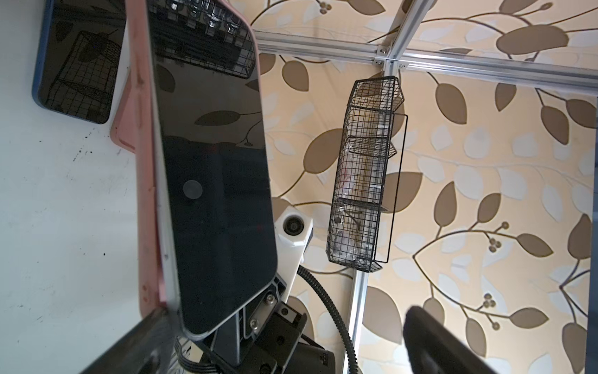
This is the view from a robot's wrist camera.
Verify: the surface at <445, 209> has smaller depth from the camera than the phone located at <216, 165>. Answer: No.
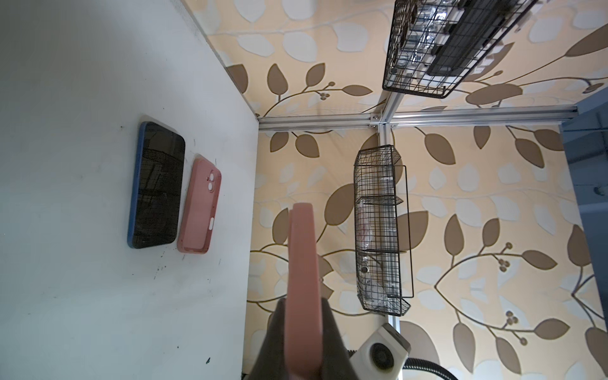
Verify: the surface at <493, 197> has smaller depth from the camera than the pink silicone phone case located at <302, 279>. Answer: No.
